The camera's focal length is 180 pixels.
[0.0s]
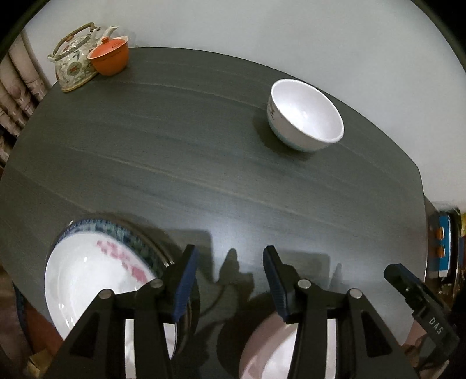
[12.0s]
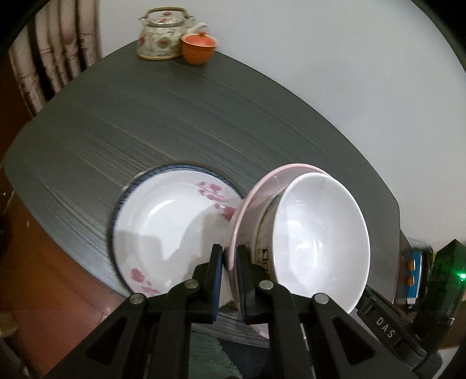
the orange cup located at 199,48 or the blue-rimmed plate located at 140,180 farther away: orange cup
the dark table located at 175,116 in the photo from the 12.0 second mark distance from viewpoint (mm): 269
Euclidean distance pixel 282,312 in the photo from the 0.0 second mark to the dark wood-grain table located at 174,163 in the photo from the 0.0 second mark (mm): 177
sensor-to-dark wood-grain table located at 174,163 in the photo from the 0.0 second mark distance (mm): 193
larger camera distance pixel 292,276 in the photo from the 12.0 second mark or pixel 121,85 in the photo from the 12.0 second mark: pixel 121,85 in the photo from the 12.0 second mark
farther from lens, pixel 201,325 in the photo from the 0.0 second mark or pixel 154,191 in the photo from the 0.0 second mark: pixel 154,191 in the photo from the 0.0 second mark
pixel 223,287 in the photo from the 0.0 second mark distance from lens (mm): 163
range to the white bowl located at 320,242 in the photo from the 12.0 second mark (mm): 149
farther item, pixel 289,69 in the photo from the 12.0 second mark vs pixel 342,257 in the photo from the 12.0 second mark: pixel 289,69 in the photo from the 12.0 second mark
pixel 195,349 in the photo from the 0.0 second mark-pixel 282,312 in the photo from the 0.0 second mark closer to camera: pixel 282,312 in the photo from the 0.0 second mark
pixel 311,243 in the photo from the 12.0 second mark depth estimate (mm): 150
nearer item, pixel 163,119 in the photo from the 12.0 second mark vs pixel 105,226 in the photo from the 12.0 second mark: pixel 105,226 in the photo from the 12.0 second mark
